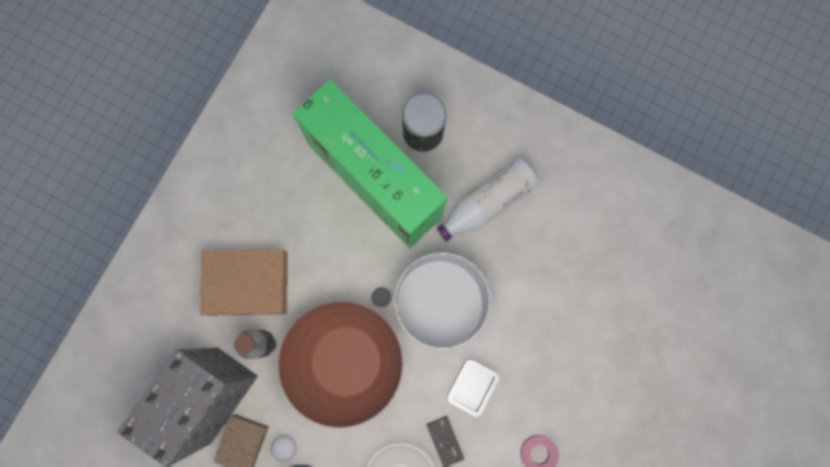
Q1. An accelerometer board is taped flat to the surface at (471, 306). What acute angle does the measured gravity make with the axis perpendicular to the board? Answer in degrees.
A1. about 0 degrees

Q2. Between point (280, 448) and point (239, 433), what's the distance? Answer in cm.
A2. about 7.4 cm

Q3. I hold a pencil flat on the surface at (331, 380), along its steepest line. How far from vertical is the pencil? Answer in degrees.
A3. about 90 degrees

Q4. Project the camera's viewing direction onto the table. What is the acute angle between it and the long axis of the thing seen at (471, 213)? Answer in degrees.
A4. about 51 degrees

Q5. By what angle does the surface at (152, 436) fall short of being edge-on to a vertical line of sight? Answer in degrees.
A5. about 90 degrees

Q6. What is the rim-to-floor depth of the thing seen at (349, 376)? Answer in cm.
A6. about 9.5 cm

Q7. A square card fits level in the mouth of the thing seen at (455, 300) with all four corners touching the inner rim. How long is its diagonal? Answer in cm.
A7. about 14.7 cm

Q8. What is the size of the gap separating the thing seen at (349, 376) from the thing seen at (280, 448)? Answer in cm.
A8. about 6.7 cm

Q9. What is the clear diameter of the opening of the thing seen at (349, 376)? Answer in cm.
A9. about 19.5 cm

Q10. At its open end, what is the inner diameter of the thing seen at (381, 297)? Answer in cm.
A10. about 3.1 cm

